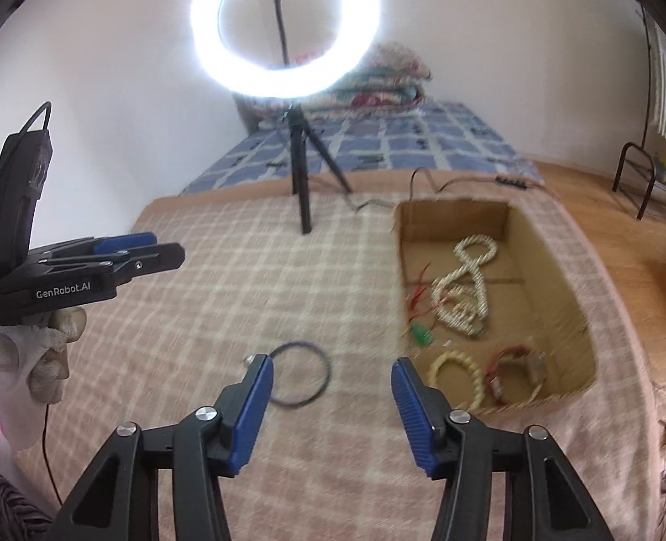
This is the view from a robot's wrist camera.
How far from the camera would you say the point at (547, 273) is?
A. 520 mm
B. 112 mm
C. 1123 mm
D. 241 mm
D.
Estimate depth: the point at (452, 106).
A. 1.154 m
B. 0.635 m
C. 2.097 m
A.
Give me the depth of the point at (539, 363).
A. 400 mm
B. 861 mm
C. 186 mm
C.
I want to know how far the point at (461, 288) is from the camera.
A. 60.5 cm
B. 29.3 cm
B.
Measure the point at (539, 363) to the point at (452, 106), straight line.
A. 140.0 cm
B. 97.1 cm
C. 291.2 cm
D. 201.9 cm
A.
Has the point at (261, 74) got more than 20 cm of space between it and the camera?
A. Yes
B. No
A.
